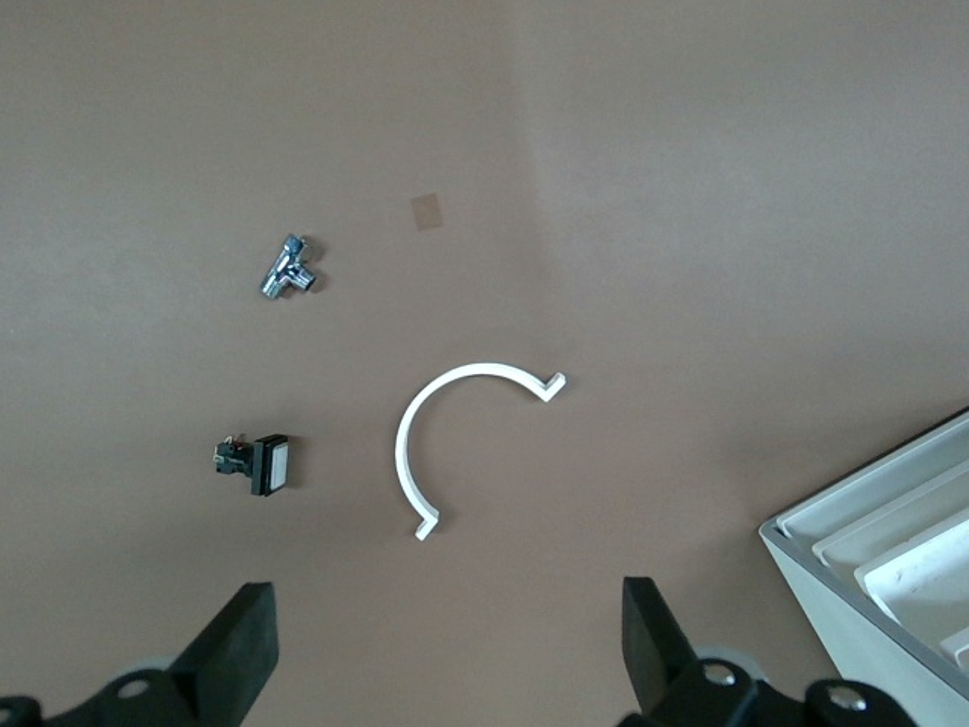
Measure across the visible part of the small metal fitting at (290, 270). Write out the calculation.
Actual size ≈ 3.7 cm
Endpoints: (275, 262), (312, 283)
Size in pixels = √((312 − 275)² + (283 − 262)²) = 43 px
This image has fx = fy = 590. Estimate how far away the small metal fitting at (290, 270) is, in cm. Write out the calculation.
Distance = focal length × actual size ÷ size in pixels = 590 × 3.7 ÷ 43 = 50.8 cm
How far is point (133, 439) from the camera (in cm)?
54.4
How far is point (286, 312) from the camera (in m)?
0.534
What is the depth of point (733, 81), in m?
0.517
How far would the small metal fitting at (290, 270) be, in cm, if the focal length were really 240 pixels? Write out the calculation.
Distance = focal length × actual size ÷ size in pixels = 240 × 3.7 ÷ 43 = 20.7 cm
